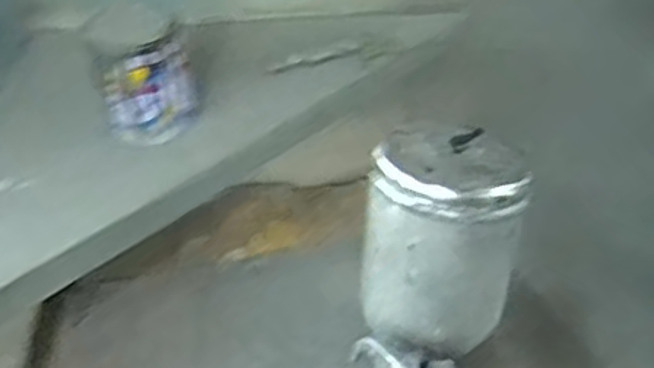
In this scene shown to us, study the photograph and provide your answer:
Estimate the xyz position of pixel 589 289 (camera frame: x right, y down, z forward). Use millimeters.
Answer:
(539, 217, 1849)

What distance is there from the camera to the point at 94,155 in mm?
1027

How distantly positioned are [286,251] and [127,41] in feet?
1.39

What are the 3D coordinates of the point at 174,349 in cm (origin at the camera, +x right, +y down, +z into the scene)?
(-19.5, 21.1, 116.4)

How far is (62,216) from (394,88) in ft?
1.50

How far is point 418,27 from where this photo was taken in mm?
1226

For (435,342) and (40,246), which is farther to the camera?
(40,246)

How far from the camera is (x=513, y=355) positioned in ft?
5.35

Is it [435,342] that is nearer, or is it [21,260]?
[435,342]

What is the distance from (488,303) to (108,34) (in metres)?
0.66

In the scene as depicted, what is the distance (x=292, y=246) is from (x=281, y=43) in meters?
0.30

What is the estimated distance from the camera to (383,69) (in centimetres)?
115.7

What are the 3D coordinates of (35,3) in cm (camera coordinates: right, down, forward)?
(-39.5, -24.5, 121.2)

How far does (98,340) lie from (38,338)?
82mm

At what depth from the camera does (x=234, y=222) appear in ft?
4.42

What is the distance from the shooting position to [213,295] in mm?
1231

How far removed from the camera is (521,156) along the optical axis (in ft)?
5.05

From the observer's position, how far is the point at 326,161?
4.425ft

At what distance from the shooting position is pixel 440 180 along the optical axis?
1.350 feet

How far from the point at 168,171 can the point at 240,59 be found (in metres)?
0.20
